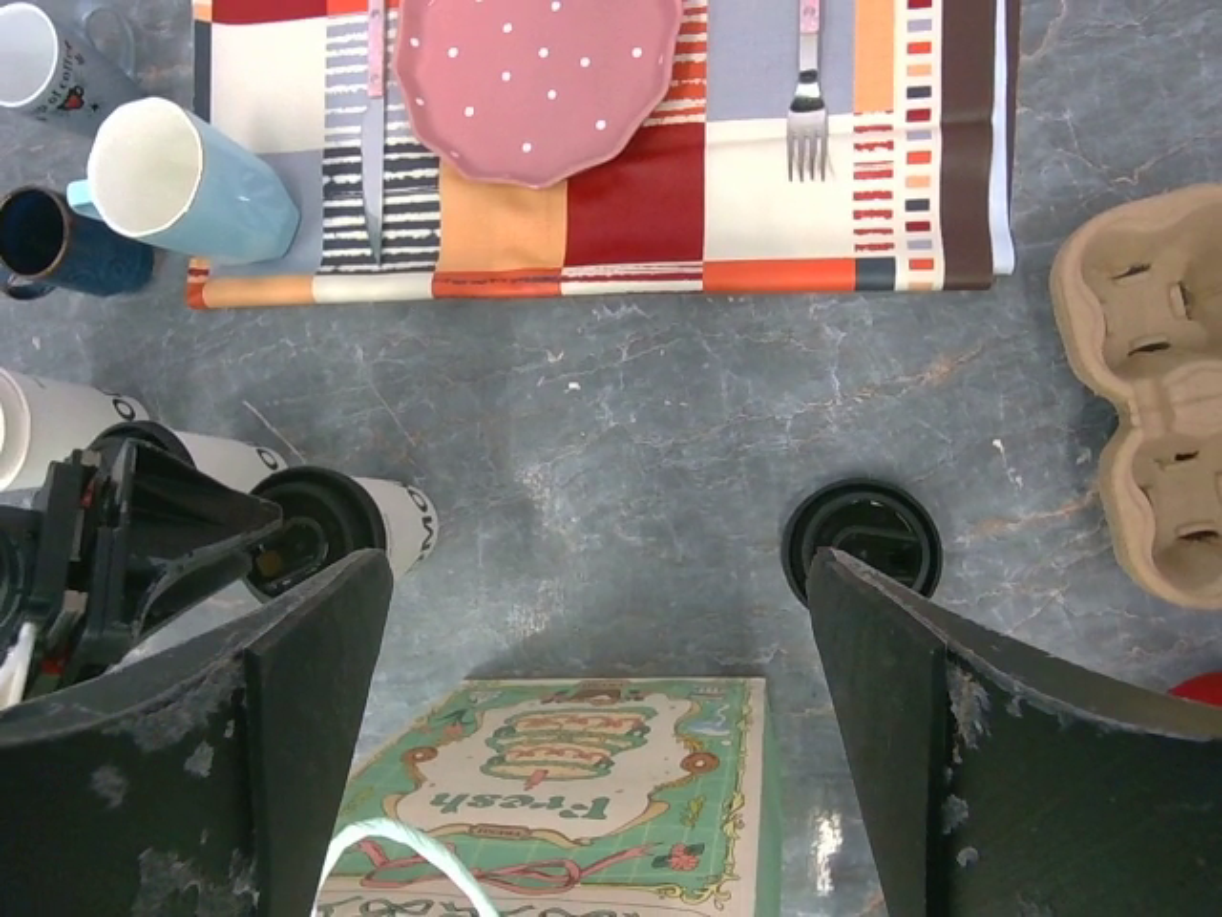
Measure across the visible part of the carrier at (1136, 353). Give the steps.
Physical span ~ 19.6 cm
Opposite edges: (1136, 201), (1136, 579)
Span in pixels = 579 - 201 = 378 px
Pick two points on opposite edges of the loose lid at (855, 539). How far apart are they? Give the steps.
Physical span ~ 8.8 cm
Opposite edges: (782, 544), (939, 534)
Span in pixels = sqrt((939 - 782)**2 + (544 - 534)**2) = 157 px
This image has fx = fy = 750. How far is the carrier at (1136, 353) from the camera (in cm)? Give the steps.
Distance = focal length * physical span / span in pixels = 750 * 19.6 / 378 = 38.9 cm
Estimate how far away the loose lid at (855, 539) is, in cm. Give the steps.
Distance = focal length * physical span / span in pixels = 750 * 8.8 / 157 = 42.0 cm
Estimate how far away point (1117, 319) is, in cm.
42.0
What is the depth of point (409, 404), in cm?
53.0
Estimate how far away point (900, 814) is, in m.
0.10
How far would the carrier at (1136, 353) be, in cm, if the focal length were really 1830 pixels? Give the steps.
Distance = focal length * physical span / span in pixels = 1830 * 19.6 / 378 = 94.9 cm
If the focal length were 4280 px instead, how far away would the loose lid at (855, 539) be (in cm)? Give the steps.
Distance = focal length * physical span / span in pixels = 4280 * 8.8 / 157 = 239.9 cm
